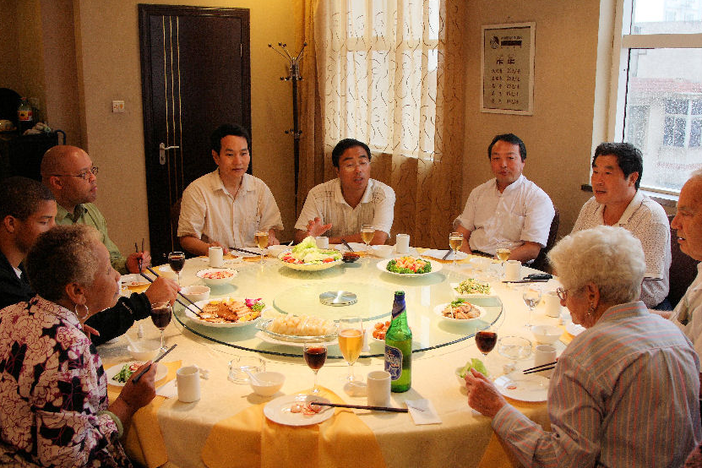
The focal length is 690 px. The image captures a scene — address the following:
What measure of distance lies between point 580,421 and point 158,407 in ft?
3.61

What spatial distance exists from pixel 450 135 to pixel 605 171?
5.84ft

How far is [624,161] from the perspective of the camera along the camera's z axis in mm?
3222

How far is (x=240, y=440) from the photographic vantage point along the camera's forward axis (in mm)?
1778

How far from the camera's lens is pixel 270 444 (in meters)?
1.74

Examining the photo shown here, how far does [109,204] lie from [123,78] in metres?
1.07

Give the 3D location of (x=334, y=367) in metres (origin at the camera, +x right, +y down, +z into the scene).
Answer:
(-0.05, 0.41, 2.10)

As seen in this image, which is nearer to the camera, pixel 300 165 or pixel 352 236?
pixel 352 236

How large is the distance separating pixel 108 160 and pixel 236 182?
2402 mm

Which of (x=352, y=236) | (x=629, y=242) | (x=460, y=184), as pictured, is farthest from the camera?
(x=460, y=184)

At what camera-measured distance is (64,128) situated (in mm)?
6048

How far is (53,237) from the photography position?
1.79 metres

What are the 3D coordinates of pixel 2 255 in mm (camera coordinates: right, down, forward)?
(-1154, 72, 2318)

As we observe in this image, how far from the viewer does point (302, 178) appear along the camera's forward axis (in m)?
6.40

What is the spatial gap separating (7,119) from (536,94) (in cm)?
476

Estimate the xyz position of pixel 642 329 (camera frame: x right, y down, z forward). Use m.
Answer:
(0.70, 0.23, 1.65)

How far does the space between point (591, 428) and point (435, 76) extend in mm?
3787

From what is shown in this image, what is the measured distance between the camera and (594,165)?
11.0ft

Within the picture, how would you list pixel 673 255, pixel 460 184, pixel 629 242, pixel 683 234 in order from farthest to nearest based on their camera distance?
pixel 460 184 > pixel 673 255 > pixel 683 234 > pixel 629 242

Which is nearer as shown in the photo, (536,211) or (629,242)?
(629,242)

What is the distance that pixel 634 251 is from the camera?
1.71 metres

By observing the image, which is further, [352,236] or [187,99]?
[187,99]

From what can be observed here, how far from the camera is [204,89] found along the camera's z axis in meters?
6.19
